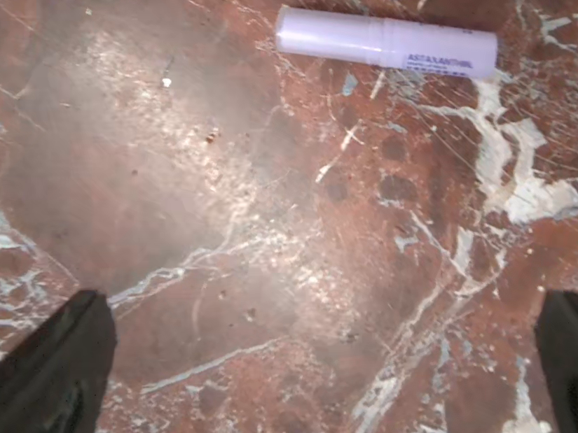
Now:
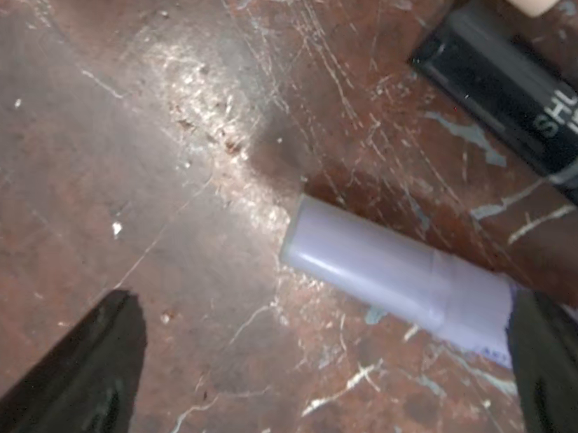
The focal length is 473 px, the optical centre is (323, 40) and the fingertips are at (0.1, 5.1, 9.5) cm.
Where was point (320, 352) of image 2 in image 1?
[318, 128]
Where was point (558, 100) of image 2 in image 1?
out of view
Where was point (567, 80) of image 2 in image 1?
out of view
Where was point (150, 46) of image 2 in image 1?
out of view
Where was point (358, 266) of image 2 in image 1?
[321, 32]
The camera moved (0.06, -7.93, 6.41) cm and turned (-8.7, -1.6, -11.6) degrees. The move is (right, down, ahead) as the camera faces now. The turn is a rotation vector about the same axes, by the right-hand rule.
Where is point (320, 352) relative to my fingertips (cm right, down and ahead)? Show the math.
Match in image 1: (318, 128)
Lens distortion: small
With the camera's turn undone = (318, 128) rotated by (8.7, 1.6, 11.6) degrees = (321, 54)
Disparity in y = 54 - 352 = -298 px
Pixels from centre = 54 - 40 = 14 px
Depth = (focal length × move down - pixels from centre × move ahead) / disparity = (473 × (-7.93) - 14 × 6.41) / (-298) = (-3750.89 - 89.74) / (-298) = -3840.63 / (-298) = 12.9 cm
Right of the camera ≈ -0.1 cm
Down from the camera ≈ 7.9 cm
Offset = (right, down, depth) - fingertips = (-0.1, 7.9, 12.9) - (0.1, 5.1, 9.5) = (-0.2, 2.8, 3.4) cm
Would the fingertips close on that exact spot? no
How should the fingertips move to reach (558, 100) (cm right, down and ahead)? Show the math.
Match in image 1: out of view, so can't triangulate
Estimated depth ≈ 9.3 cm
Right of the camera = (x - centre x) × depth / focal length = (558 - 323) × 9.3 / 473 = 4.6 cm
Down from the camera = (y - centre y) × depth / focal length = (100 - 40) × 9.3 / 473 = 1.2 cm
Offset = (right, down, depth) - fingertips = (4.6, 1.2, 9.3) - (0.1, 5.1, 9.5) = (4.5, -3.9, -0.2) cm
Would the fingertips close on that exact spot? no
